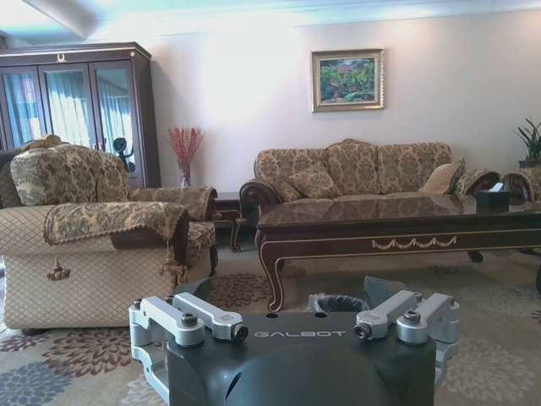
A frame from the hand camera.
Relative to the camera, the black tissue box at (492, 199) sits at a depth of 1.95 meters.
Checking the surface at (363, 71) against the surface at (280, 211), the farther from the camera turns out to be the surface at (363, 71).
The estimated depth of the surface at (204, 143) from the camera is 3.85 meters.
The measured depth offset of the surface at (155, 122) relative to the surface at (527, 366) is 2.49 meters.
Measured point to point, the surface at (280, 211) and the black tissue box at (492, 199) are 1.27 meters apart.
